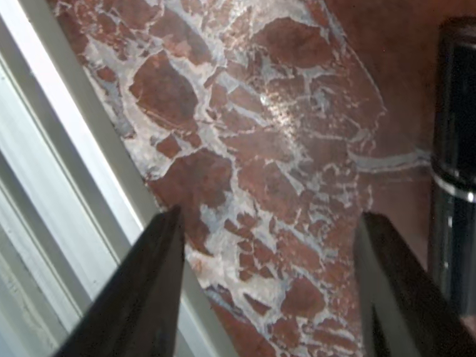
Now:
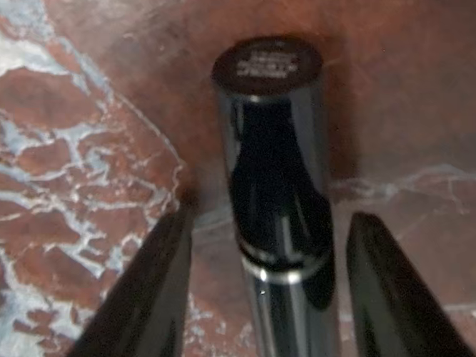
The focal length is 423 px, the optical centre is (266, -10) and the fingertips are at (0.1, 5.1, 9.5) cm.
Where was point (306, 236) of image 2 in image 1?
out of view
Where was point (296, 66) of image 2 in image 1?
out of view
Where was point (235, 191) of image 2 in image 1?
[444, 124]
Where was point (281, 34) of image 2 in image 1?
out of view
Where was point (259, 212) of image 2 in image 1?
[464, 141]
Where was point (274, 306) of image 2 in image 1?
[461, 222]
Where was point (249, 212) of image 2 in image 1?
[455, 141]
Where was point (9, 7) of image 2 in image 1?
out of view
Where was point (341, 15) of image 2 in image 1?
out of view
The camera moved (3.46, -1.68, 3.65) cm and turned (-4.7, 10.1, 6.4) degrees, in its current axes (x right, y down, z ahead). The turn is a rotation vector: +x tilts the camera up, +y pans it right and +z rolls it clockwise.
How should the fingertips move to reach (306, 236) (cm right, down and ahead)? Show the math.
Same point in image 1: out of view, so can't triangulate
Depth ≈ 8.0 cm
Right of the camera ≈ 0.8 cm
Down from the camera ≈ 4.3 cm
From the fingertips = (right, down, depth) − fingertips = (0.8, 4.3, 8.0) − (0.1, 5.1, 9.5) = (0.7, -0.8, -1.5) cm
Between the fingers? maybe
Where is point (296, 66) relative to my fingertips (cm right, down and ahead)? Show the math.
Same point in image 1: out of view, so can't triangulate
Depth ≈ 7.7 cm
Right of the camera = (x − centre x) × depth / focal length = (296 − 266) × 7.7 / 423 = 0.5 cm
Down from the camera = (y − centre y) × depth / focal length = (66 − (-10)) × 7.7 / 423 = 1.4 cm
From the fingertips = (right, down, depth) − fingertips = (0.5, 1.4, 7.7) − (0.1, 5.1, 9.5) = (0.4, -3.7, -1.8) cm
Between the fingers? no
